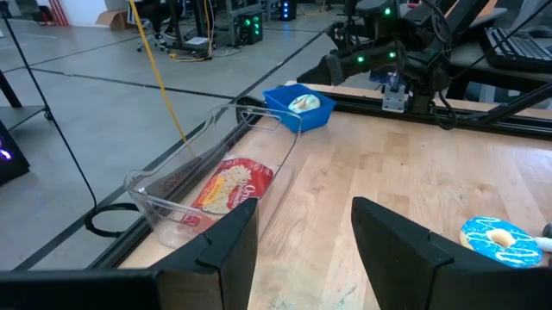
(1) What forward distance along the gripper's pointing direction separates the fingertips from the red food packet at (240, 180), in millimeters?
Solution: 318 millimeters
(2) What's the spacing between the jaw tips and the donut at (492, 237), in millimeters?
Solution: 362 millimeters
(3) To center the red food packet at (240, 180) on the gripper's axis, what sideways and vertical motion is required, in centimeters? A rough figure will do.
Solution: left: 7 centimeters, down: 13 centimeters
